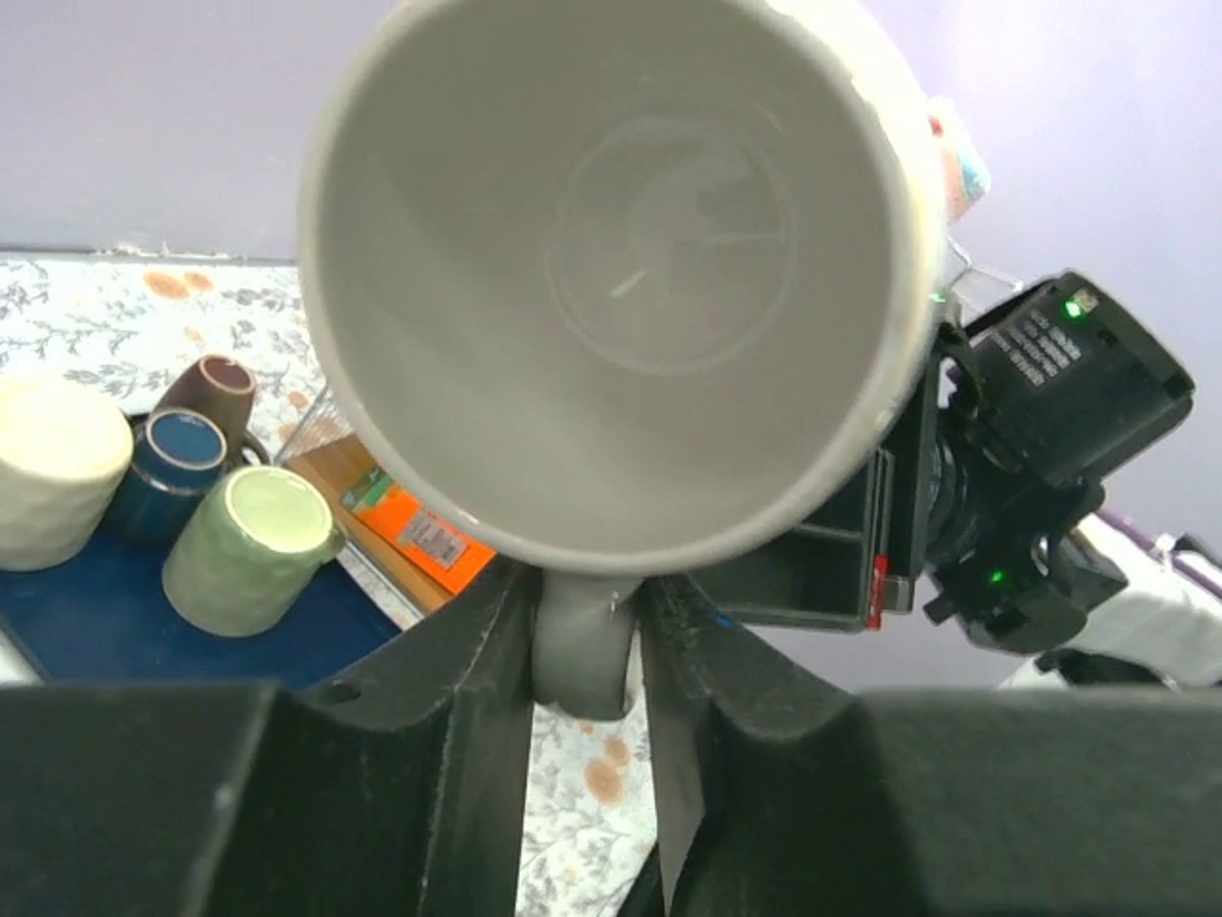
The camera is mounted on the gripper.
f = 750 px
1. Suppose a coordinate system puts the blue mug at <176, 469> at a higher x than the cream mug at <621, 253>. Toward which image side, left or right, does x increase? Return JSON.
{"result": "left"}
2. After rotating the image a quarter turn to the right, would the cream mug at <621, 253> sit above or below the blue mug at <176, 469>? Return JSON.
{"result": "below"}
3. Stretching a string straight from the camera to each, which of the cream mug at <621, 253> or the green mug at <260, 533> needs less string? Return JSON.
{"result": "the cream mug"}
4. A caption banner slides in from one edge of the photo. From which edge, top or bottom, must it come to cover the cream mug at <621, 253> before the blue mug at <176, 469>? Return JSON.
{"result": "top"}
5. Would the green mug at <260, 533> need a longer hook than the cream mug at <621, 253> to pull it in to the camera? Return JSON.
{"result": "yes"}
